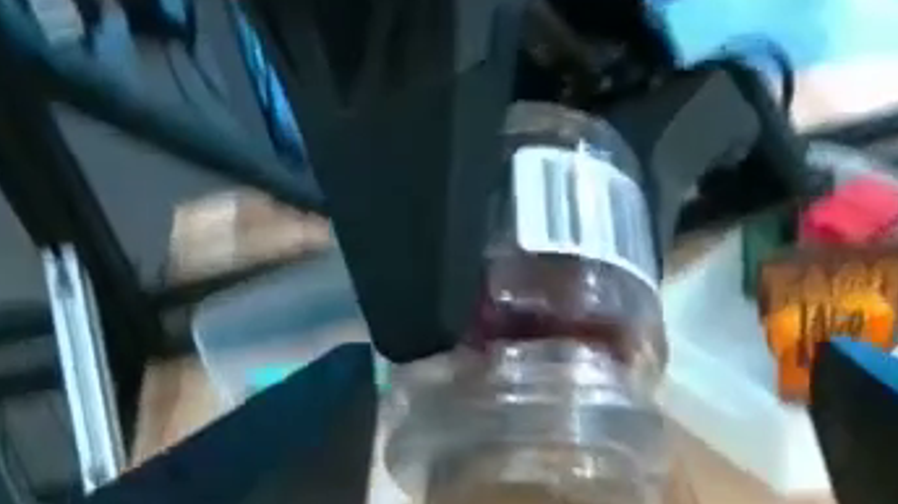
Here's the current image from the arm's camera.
Estimate the straight-line distance from the gripper tips to the spice jar located at (528, 442). In mm, please. Answer: 19
